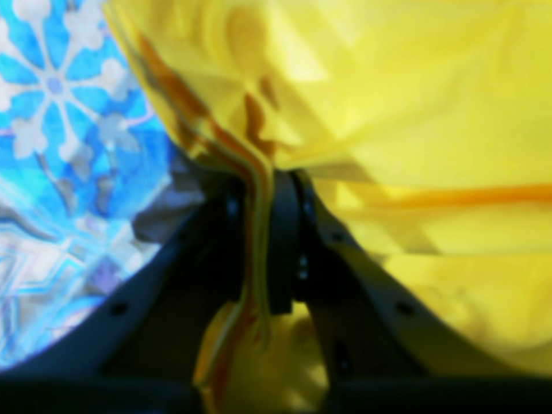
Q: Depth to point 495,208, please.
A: Around 4.8 in.
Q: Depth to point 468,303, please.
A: Around 5.3 in.
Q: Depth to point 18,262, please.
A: Around 5.1 in.
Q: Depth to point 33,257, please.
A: Around 5.0 in.
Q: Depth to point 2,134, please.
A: Around 4.2 in.
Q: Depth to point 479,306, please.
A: Around 5.4 in.
